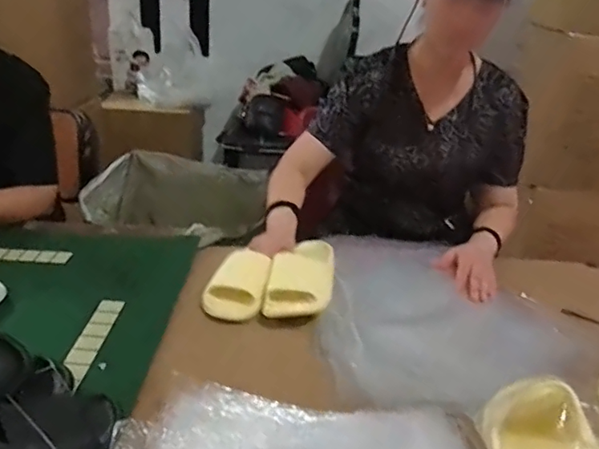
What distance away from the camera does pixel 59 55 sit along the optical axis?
1.916 m

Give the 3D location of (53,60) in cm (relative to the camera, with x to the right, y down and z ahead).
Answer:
(-87.9, -58.5, 190.8)

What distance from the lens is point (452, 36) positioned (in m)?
1.034

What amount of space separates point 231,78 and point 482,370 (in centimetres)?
199.4

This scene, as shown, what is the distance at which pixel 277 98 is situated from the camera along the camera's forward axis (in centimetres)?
226.0

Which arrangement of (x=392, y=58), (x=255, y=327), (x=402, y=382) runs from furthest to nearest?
(x=392, y=58) > (x=255, y=327) > (x=402, y=382)

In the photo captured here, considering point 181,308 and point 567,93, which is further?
point 567,93

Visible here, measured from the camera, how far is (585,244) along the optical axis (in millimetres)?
1846

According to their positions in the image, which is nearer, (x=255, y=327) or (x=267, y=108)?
(x=255, y=327)

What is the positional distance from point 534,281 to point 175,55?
1.863 metres

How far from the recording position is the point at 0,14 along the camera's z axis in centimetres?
178.8

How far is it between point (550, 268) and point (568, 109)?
96.8cm

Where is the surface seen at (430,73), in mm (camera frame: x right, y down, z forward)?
(260, -301, 1087)

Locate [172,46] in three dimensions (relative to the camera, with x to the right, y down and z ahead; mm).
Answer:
(-559, -782, 2370)

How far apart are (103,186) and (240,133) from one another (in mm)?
951

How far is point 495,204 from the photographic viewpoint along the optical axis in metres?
1.152

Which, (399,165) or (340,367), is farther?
(399,165)

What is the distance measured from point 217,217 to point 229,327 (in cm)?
60.0

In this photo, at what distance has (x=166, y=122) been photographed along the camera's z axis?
223.1 centimetres

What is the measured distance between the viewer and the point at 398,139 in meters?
1.112

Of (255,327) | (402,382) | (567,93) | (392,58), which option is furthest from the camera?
(567,93)

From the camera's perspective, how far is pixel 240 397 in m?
0.599

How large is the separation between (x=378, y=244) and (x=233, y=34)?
1.650 m
